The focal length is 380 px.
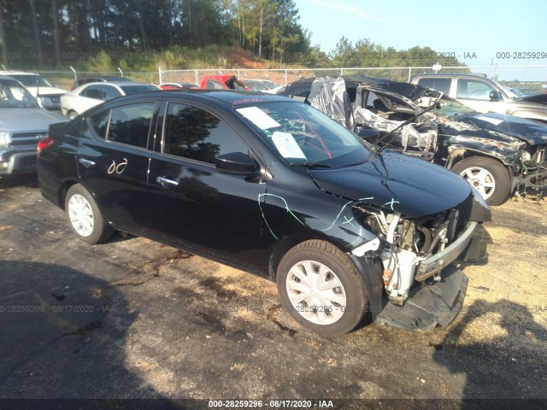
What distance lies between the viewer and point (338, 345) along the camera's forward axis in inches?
107

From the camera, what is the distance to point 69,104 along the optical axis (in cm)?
1156

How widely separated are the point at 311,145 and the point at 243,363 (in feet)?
5.97

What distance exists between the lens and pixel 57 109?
7.32 meters

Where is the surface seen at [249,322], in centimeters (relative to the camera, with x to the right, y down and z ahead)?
(-19, 92, 295)

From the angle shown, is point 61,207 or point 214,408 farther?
point 61,207

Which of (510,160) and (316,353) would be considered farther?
(510,160)

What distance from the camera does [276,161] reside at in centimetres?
291

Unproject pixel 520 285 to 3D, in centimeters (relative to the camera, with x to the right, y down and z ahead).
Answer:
(234, 76, 357)

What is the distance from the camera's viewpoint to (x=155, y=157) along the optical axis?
342cm

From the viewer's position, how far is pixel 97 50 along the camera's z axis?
4109 centimetres

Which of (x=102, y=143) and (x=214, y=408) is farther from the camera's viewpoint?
(x=102, y=143)

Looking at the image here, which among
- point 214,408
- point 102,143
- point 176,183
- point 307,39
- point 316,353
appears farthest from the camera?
point 307,39

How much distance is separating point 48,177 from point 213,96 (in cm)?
242

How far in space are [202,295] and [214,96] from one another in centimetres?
178

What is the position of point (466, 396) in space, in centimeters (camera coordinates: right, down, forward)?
(117, 116, 229)

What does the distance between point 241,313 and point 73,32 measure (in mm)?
46260

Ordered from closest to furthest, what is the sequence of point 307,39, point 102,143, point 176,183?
point 176,183
point 102,143
point 307,39

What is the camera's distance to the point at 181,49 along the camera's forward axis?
138ft

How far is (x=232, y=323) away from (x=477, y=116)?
18.1 ft

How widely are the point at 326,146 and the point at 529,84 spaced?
15.1 m

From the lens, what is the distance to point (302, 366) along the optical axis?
2.51 meters

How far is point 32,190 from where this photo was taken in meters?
6.33
